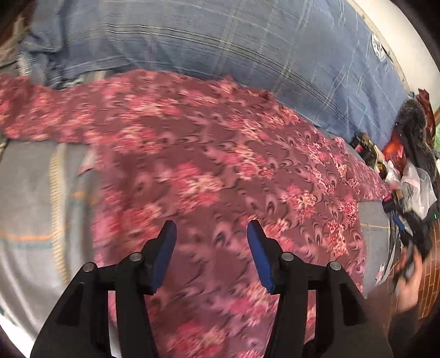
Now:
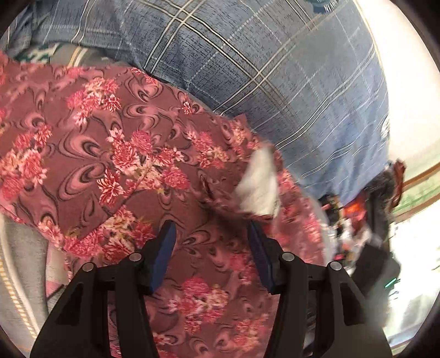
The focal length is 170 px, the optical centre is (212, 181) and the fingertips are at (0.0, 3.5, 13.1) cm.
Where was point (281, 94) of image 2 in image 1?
[249, 48]
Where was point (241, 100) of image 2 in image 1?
[221, 65]
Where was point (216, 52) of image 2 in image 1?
[186, 41]
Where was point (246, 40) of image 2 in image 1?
[201, 25]
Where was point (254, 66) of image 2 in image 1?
[216, 39]
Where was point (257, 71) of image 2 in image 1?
[220, 40]
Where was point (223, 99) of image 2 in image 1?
[209, 70]
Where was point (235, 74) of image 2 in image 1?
[206, 50]
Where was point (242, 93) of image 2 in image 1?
[219, 60]
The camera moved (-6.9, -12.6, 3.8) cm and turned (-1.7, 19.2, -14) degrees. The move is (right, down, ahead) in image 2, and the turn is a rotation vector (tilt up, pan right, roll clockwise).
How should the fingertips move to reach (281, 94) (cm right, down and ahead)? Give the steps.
Match in image 1: (249, 48)
Lens distortion: too large to triangulate
Estimated depth ~ 25.6 cm
Right of the camera ~ 12.2 cm
Down from the camera ~ -15.6 cm
From the fingertips = (right, down, depth) - fingertips = (12.2, -15.6, 25.6) - (0.0, 3.5, 13.1) = (12.2, -19.1, 12.5) cm
Is that point where the fingertips would close? no
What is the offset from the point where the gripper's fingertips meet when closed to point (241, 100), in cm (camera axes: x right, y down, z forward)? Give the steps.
Match in image 1: (221, 65)
Lens distortion: too large to triangulate
Estimated depth ~ 26.4 cm
Right of the camera ~ 4.9 cm
Down from the camera ~ -13.8 cm
From the fingertips = (right, down, depth) - fingertips = (4.9, -13.8, 26.4) - (0.0, 3.5, 13.1) = (4.9, -17.3, 13.3) cm
Is that point where the fingertips would close? no
